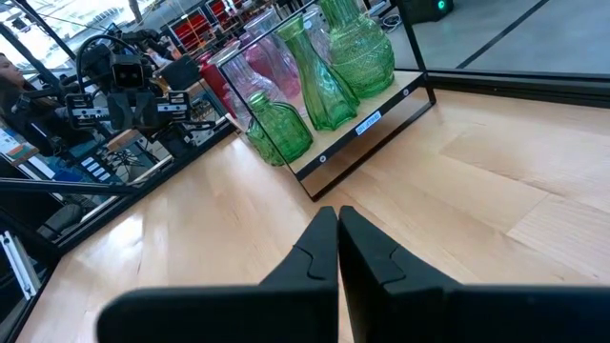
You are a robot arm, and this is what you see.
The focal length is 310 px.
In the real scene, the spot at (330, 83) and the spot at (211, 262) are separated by 25 centimeters, point to point.
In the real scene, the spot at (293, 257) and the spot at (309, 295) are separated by 3 centimeters, point to point.
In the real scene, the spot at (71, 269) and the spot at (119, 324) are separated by 72 centimeters, point to point.
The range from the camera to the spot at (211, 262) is 36 centimeters.
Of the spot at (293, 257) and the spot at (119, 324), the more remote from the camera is the spot at (293, 257).
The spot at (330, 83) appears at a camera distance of 37 centimeters.
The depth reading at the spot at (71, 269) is 59 centimeters.
